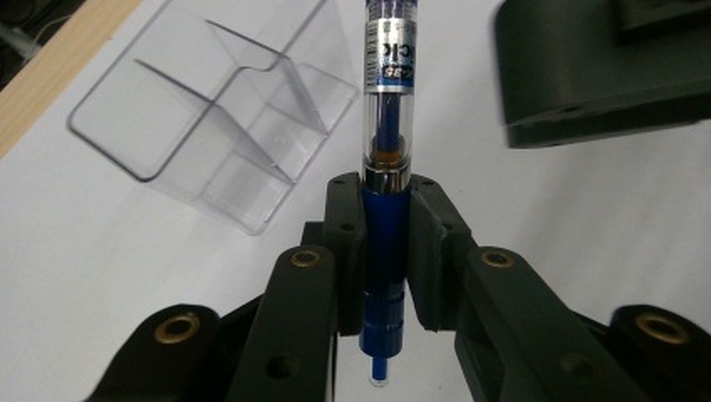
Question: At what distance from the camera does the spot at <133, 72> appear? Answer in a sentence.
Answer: The photo places the spot at <133, 72> at a depth of 17.4 centimetres.

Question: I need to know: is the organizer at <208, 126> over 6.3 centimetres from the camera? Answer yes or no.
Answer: yes

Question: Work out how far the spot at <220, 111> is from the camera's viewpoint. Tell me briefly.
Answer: The spot at <220, 111> is at a depth of 15.3 centimetres.

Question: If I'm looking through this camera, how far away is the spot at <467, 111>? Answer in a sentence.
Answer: Relative to the camera, the spot at <467, 111> sits at a depth of 23.8 centimetres.

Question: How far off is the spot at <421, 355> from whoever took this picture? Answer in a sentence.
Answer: Measured from the camera, the spot at <421, 355> is 19.9 centimetres away.

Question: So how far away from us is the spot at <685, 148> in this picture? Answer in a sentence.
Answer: The spot at <685, 148> has a depth from the camera of 20.7 centimetres.

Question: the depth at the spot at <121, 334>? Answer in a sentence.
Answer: From the look of it, the spot at <121, 334> is 23.5 centimetres from the camera.

